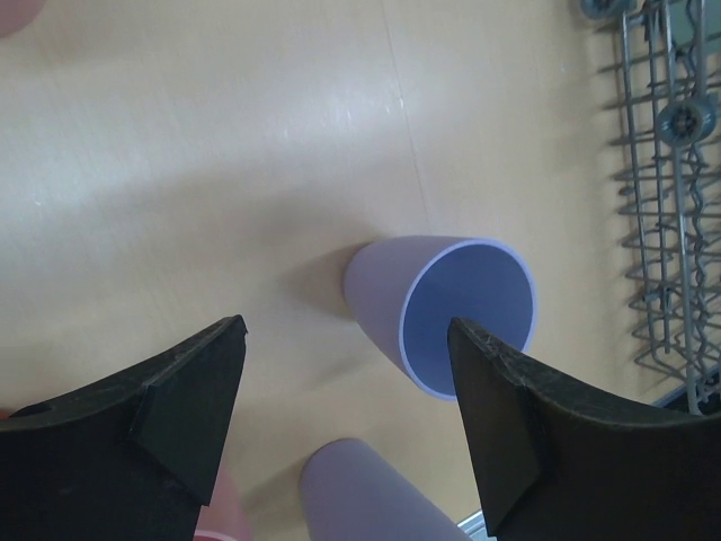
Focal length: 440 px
How far is the fingertip position from the pink cup at x=221, y=523? ~0.107 m
